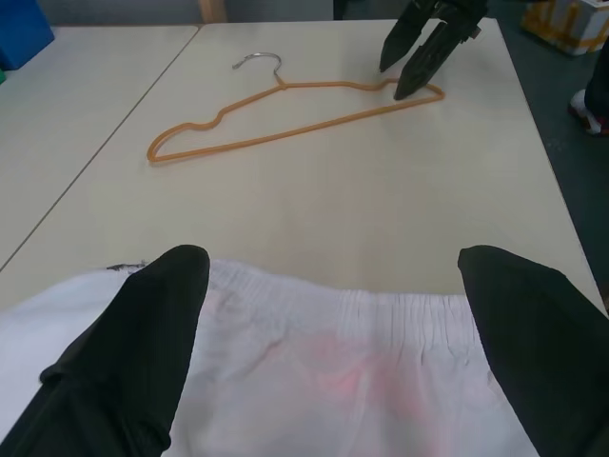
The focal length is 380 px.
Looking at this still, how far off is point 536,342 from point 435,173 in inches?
8.90

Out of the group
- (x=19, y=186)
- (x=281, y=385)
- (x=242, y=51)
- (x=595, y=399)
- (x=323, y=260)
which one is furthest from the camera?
(x=242, y=51)

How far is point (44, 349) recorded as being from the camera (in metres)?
0.194

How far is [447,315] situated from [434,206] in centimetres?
8.6

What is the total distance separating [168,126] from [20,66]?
0.306 m

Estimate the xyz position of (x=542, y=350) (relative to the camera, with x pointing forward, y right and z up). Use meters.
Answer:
(0.069, 0.044, -0.022)

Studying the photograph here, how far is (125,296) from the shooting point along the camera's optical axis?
0.071 metres

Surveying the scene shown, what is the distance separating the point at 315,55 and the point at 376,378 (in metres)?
0.371

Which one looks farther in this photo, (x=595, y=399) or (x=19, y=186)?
(x=19, y=186)

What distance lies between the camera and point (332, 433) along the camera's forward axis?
0.163 m

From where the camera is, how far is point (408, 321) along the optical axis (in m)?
0.201

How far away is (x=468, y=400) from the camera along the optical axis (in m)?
0.169

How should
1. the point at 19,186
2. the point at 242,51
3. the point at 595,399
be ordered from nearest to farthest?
the point at 595,399, the point at 19,186, the point at 242,51

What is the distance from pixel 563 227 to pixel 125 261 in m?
0.287

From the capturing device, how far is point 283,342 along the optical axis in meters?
0.192

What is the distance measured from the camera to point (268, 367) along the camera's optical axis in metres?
0.183

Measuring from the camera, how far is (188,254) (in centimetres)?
9.4

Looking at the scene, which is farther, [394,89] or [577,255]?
[394,89]

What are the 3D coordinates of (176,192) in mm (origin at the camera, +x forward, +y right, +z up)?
(295, -101, 30)

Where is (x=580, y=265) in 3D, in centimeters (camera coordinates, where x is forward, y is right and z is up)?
(21.9, 16.2, -2.0)

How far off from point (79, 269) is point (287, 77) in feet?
0.913

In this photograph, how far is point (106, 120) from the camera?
1.261 feet

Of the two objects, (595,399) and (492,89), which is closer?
(595,399)
